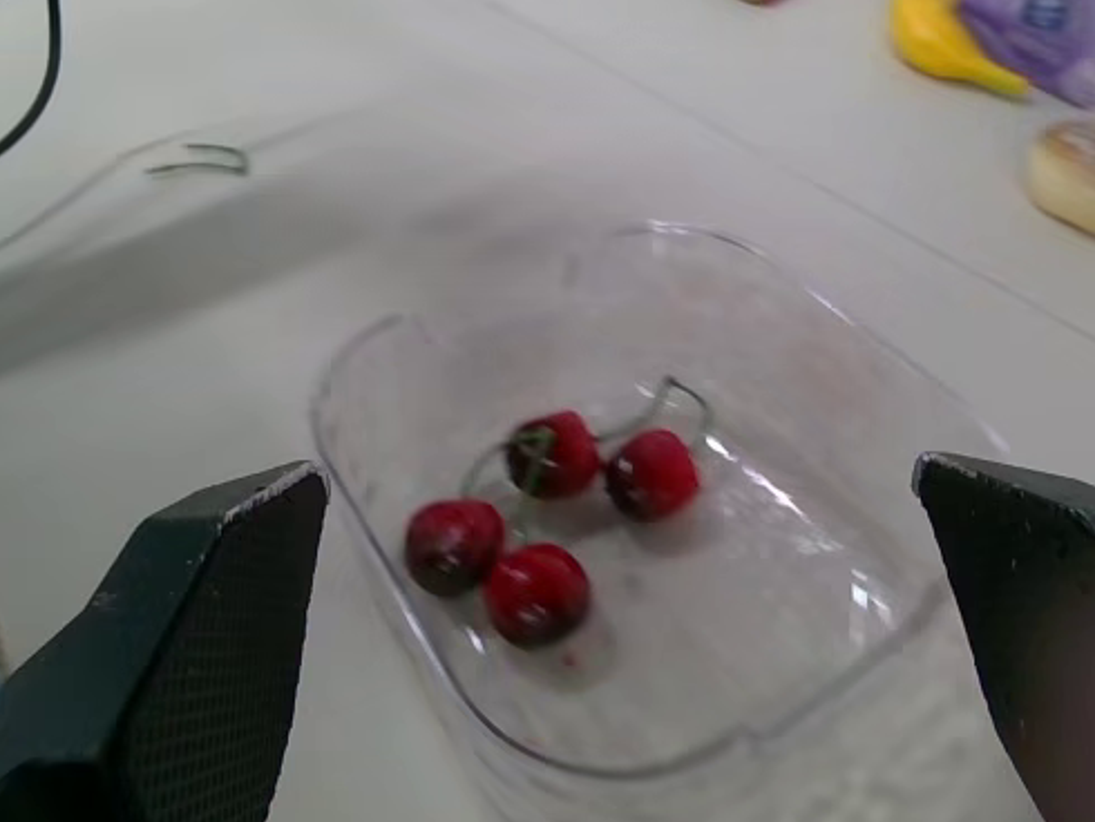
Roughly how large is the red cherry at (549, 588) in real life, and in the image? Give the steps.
True size ≈ 3.0 cm
Edges: (490, 618), (584, 572)
Size in the image = √((584 - 490)² + (618 - 572)²) = 105 px
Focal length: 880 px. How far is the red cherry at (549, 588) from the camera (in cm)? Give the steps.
Depth = focal length × true size / size in the image = 880 × 3.0 / 105 = 25.1 cm
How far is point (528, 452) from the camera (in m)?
0.285
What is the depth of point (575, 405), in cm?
32.3
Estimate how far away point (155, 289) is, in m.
0.390
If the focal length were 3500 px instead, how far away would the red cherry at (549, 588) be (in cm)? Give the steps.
Depth = focal length × true size / size in the image = 3500 × 3.0 / 105 = 100.0 cm
